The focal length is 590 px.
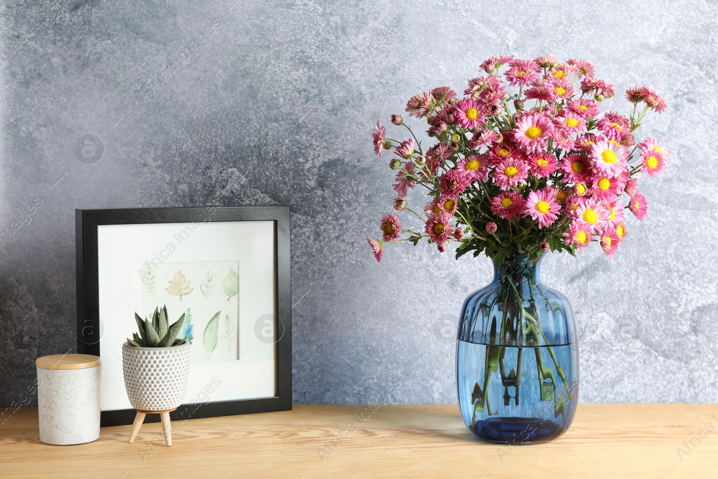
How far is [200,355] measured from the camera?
91cm

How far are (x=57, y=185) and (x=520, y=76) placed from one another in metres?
0.75

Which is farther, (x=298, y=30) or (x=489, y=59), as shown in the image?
(x=298, y=30)

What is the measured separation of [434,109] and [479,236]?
0.19 meters

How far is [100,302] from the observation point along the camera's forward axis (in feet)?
2.81

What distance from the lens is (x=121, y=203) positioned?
98 cm

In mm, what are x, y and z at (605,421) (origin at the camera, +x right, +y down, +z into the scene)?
(392, 290, 942)

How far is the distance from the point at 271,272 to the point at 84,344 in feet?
0.94

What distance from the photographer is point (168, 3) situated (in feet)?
3.20

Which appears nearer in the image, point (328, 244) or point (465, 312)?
point (465, 312)

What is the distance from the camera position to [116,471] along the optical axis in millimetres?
736

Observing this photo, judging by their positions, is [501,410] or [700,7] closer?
[501,410]

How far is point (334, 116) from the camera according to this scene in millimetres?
1008

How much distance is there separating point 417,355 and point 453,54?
1.72 feet

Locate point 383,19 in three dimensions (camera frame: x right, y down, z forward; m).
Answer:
(0.04, -0.37, 1.00)

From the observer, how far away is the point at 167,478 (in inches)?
28.3

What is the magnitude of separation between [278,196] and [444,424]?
46 centimetres

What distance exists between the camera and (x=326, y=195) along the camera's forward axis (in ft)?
3.34

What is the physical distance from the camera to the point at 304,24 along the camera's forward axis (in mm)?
999

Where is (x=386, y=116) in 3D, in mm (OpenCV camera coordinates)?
(46, -211, 1012)

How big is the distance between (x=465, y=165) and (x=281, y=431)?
1.54ft
